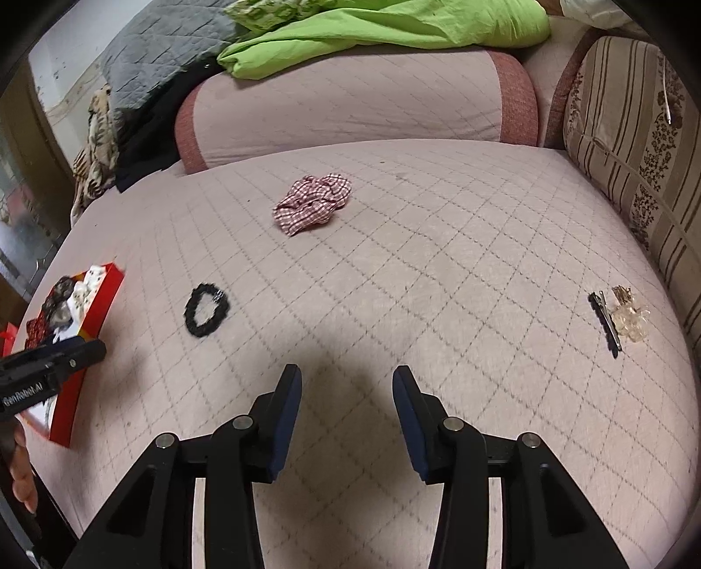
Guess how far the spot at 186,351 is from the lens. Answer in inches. Roughly 8.3 inches.
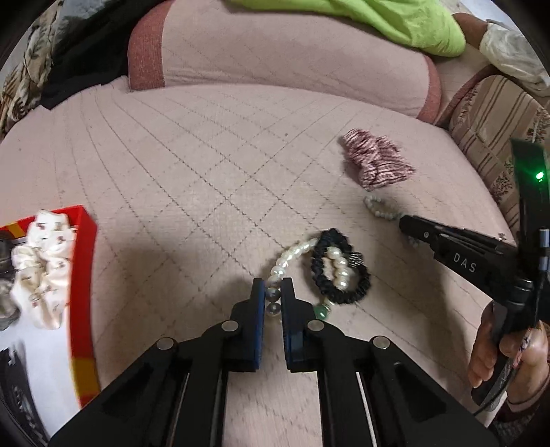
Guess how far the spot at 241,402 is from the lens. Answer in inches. Roughly 3.9 inches.
